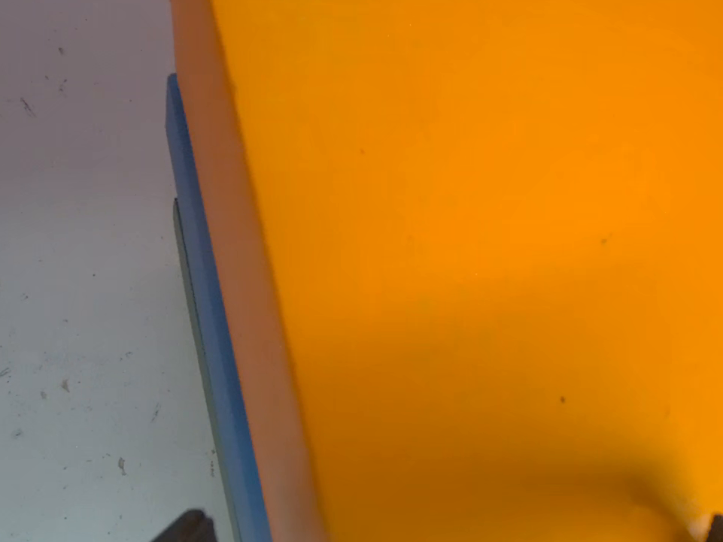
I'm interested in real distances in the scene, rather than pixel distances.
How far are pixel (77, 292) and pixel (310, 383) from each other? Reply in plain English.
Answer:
Around 15 in.
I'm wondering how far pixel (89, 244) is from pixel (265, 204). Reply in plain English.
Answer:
It's about 15 in.
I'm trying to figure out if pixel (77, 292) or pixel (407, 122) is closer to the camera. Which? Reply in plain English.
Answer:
The closer one is pixel (407, 122).
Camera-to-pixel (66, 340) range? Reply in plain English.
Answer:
Approximately 15 in.
